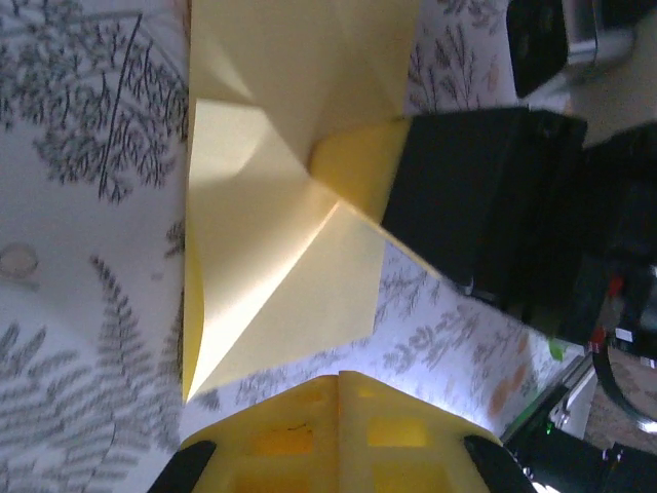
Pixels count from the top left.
Horizontal and vertical move so the jaws point at the pale-yellow paper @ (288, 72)? Answer in a sentence.
=> The offset is 0.7 inches to the left and 2.6 inches up.
How much further along its pointing direction must the tool tip go to reach the level of the pale-yellow paper? Tell me briefly.
=> 3.0 inches more.
